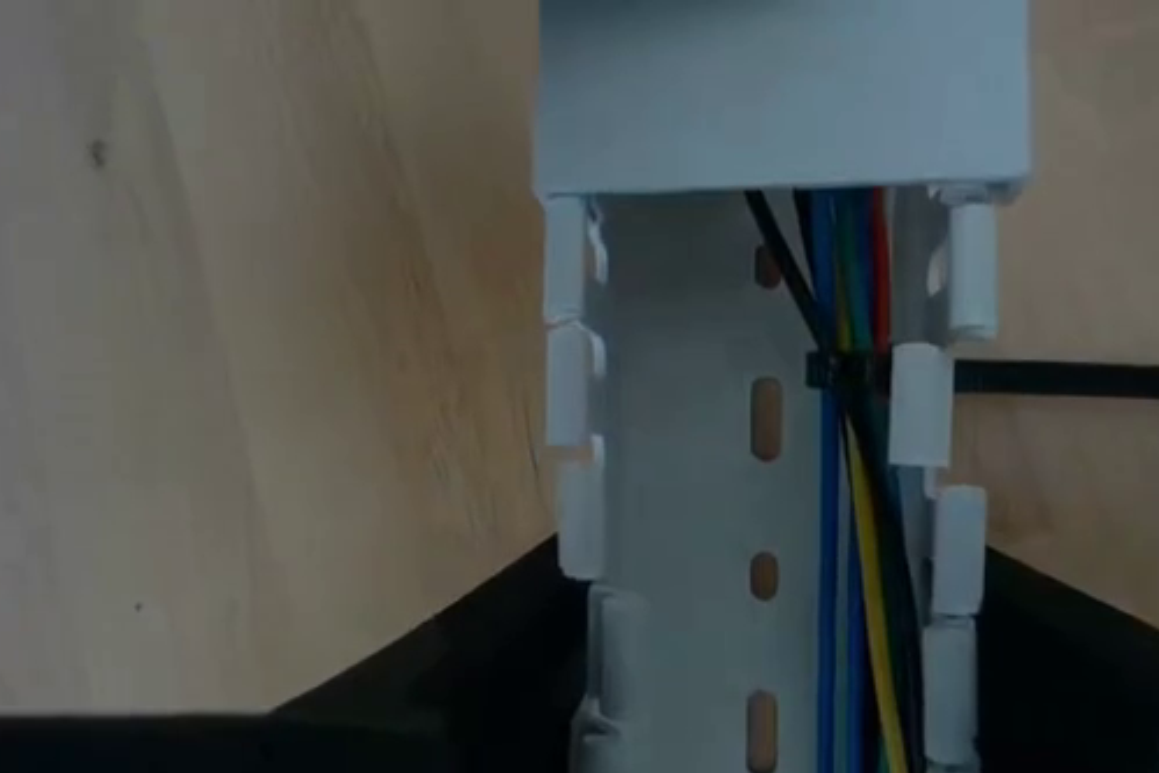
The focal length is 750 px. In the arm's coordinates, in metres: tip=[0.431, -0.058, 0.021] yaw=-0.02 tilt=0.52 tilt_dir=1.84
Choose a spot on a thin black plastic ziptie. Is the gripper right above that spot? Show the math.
Thin black plastic ziptie: at (1153, 384)
Where the gripper would land: (763, 556)
Error right in the image ≈ 0.063 m
Error up in the image ≈ 0.027 m
Image right, in the arm's axes = (cos(yaw), sin(yaw)) = (cos(-0.02), sin(-0.02)) = (1.000, -0.020)
Image up, in the arm's axes = (-sin(yaw), cos(yaw)) = (0.020, 1.000)
Move = error right * image right + error up * image up = 0.063 * (1.000, -0.020) + 0.027 * (0.020, 1.000) = (0.064, 0.026) m
New position = tip + move = (0.431, -0.058) + (0.064, 0.026) = (0.495, -0.032) m
Distance to move = sqrt(0.064^2 + 0.026^2) = 0.069 m
Lined up (within 0.02 m)? 0.069 >= 0.02, so no
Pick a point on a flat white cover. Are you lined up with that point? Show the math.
Flat white cover: at (781, 94)
Where the gripper would land: (763, 556)
Error right in the image ≈ 0.006 m
Error up in the image ≈ 0.048 m
Image right, in the arm's axes = (cos(yaw), sin(yaw)) = (cos(-0.02), sin(-0.02)) = (1.000, -0.020)
Image up, in the arm's axes = (-sin(yaw), cos(yaw)) = (0.020, 1.000)
Move = error right * image right + error up * image up = 0.006 * (1.000, -0.020) + 0.048 * (0.020, 1.000) = (0.007, 0.048) m
New position = tip + move = (0.431, -0.058) + (0.007, 0.048) = (0.438, -0.010) m
Distance to move = sqrt(0.007^2 + 0.048^2) = 0.049 m
Lined up (within 0.02 m)? 0.049 >= 0.02, so no
